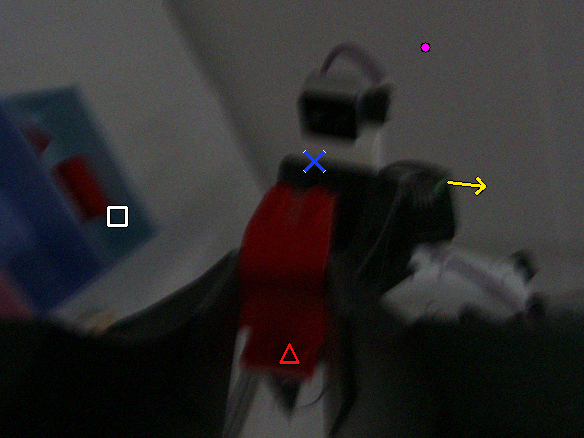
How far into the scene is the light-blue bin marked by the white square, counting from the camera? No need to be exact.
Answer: Roughly 398 mm
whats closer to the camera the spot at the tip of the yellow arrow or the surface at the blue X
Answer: The surface at the blue X
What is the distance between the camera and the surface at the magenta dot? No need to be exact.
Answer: Roughly 625 mm
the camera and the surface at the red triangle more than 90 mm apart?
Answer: Yes
